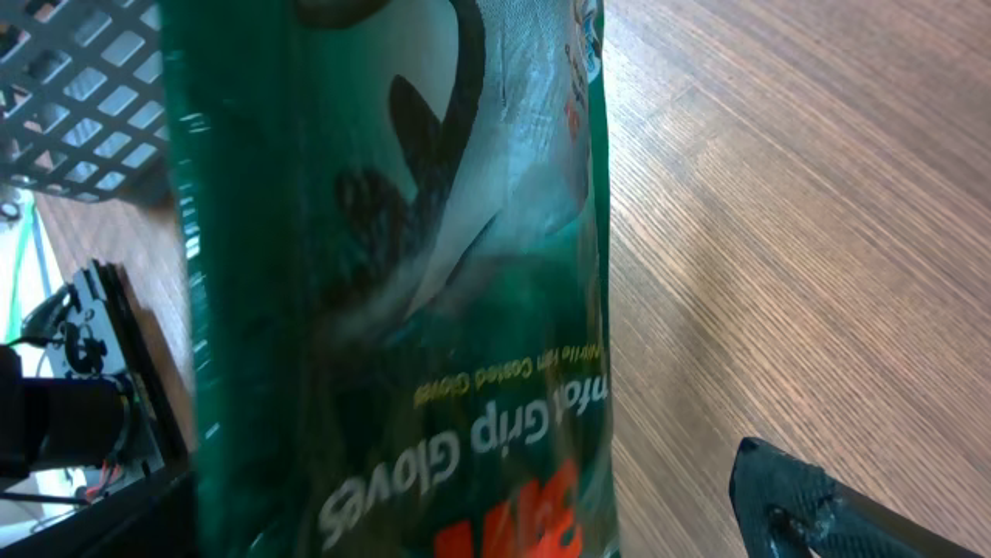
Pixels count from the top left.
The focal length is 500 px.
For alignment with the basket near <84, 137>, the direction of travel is left.
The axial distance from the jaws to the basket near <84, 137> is 0.296 m.
